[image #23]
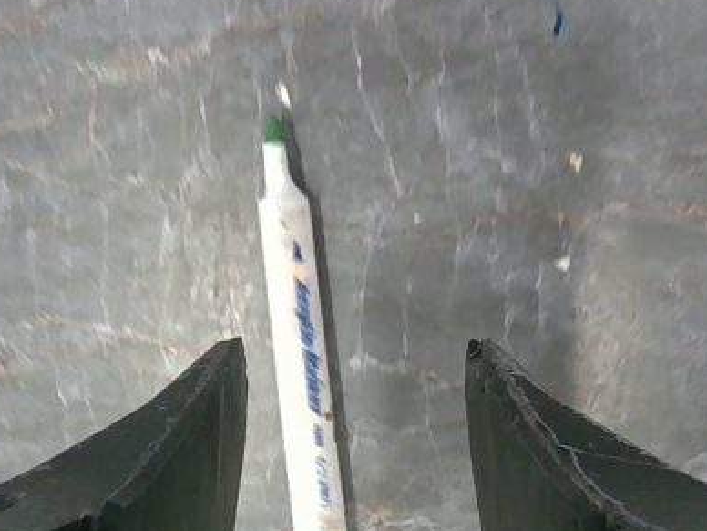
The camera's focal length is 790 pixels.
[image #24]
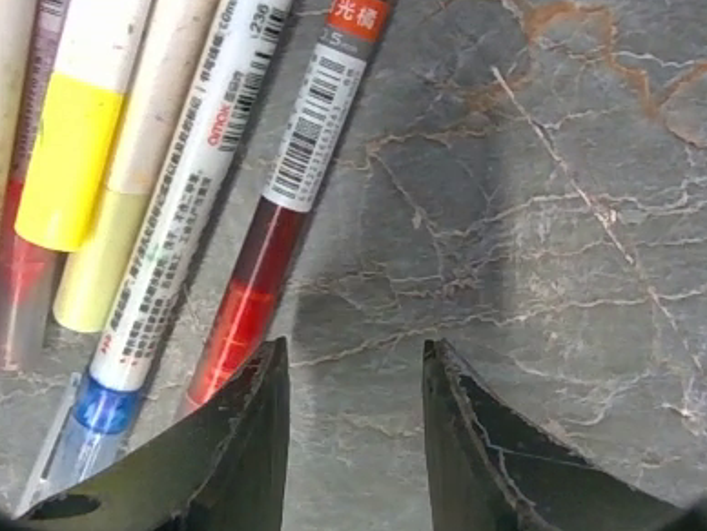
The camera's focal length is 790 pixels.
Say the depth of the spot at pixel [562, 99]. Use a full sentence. From the lens, the spot at pixel [562, 99] is about 14.6 centimetres away.
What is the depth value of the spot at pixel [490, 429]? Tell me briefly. The spot at pixel [490, 429] sits 9.8 centimetres from the camera.
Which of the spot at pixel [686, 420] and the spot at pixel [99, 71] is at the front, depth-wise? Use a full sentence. Between the spot at pixel [686, 420] and the spot at pixel [99, 71], the lens is nearest to the spot at pixel [99, 71].
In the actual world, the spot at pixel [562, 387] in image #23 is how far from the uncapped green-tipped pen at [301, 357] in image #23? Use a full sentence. A straight line from the spot at pixel [562, 387] in image #23 to the uncapped green-tipped pen at [301, 357] in image #23 would be 6.3 centimetres long.
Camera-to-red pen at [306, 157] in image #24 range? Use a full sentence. The photo places the red pen at [306, 157] in image #24 at a depth of 14.7 centimetres.
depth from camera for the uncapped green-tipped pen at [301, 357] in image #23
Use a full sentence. The camera sees the uncapped green-tipped pen at [301, 357] in image #23 at a depth of 19.2 centimetres.
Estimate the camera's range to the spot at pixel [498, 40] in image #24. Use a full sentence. Looking through the camera, the spot at pixel [498, 40] in image #24 is about 14.4 centimetres away.
